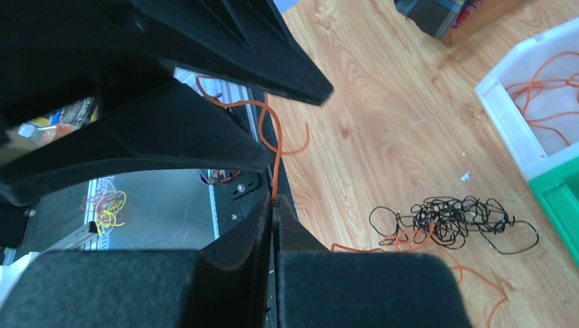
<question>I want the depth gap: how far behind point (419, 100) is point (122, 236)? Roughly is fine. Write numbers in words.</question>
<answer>twenty-seven centimetres</answer>
